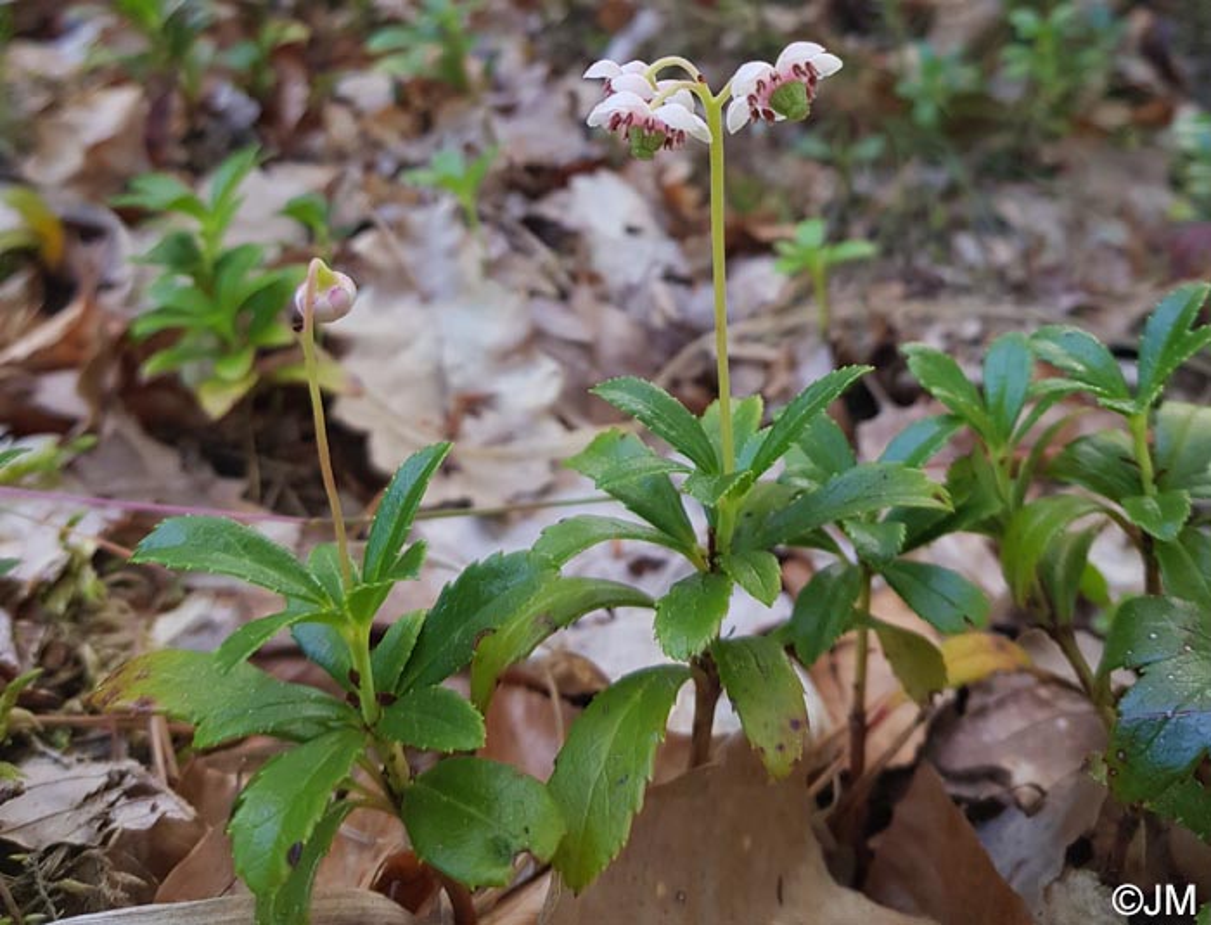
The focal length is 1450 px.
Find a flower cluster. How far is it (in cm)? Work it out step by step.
Position in the image: (677, 101)
Edges: (589, 116), (839, 68)
Apparent size = sqrt((839 - 589)^2 + (116 - 68)^2) = 255 px
Real size: about 4.3 cm
Distance from the camera = focal length * real size / apparent size = 1450 * 4.3 / 255 = 24.5 cm
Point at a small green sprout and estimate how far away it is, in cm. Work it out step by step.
Position in the image: (819, 261)
Edges: (812, 218), (827, 334)
Apparent size = sqrt((827 - 812)^2 + (334 - 218)^2) = 117 px
Real size: about 3.9 cm
Distance from the camera = focal length * real size / apparent size = 1450 * 3.9 / 117 = 48.3 cm
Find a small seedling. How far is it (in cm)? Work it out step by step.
Position in the image: (208, 291)
Edges: (187, 187), (225, 412)
Apparent size = sqrt((225 - 187)^2 + (412 - 187)^2) = 228 px
Real size: about 6.6 cm
Distance from the camera = focal length * real size / apparent size = 1450 * 6.6 / 228 = 42.0 cm
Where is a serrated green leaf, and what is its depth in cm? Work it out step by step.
Position in the image: (220, 697)
Edges: (106, 680), (355, 721)
Apparent size = sqrt((355 - 106)^2 + (721 - 680)^2) = 252 px
Real size: about 4.4 cm
Distance from the camera = focal length * real size / apparent size = 1450 * 4.4 / 252 = 25.3 cm
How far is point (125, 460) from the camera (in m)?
0.404
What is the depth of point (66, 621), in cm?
33.2
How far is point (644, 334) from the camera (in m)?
0.490
